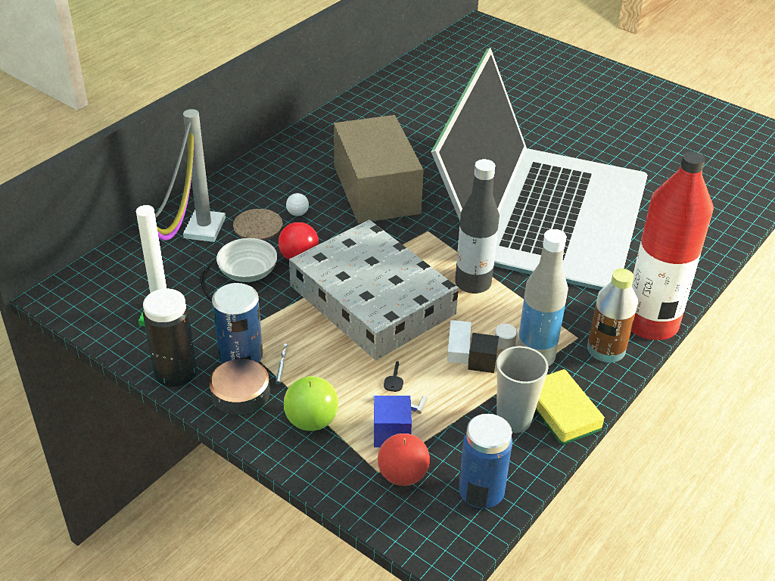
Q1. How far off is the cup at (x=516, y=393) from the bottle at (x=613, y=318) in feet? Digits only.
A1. 0.7

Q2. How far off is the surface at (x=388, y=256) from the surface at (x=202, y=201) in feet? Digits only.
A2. 1.1

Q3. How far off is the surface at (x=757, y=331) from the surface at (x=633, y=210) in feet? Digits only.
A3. 3.0

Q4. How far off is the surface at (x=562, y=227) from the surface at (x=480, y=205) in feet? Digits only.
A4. 0.9

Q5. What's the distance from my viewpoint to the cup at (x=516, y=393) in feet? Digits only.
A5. 4.6

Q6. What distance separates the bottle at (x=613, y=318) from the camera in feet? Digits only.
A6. 5.0

